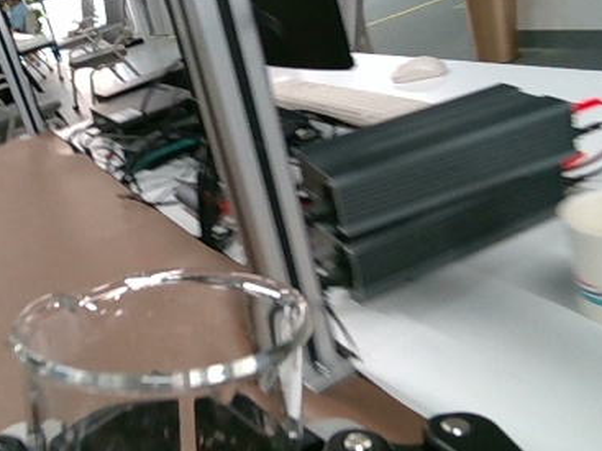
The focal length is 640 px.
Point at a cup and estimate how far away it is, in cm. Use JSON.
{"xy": [166, 378], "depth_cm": 10.5}
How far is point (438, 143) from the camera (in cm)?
58.1
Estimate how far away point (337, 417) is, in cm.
44.3
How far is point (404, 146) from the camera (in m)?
0.59
